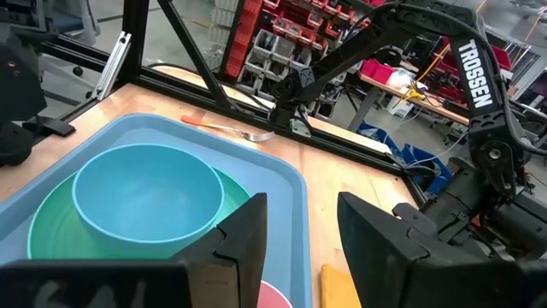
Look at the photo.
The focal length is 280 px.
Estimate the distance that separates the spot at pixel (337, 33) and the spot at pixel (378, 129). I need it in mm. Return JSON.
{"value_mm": 1357}

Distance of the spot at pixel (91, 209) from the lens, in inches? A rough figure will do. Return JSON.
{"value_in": 11}

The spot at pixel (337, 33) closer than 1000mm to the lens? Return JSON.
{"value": false}

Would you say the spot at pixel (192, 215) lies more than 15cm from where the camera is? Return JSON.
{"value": true}

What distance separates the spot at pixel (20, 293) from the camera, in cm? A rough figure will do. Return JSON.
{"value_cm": 4}

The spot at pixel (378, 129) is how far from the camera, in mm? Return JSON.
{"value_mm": 3030}

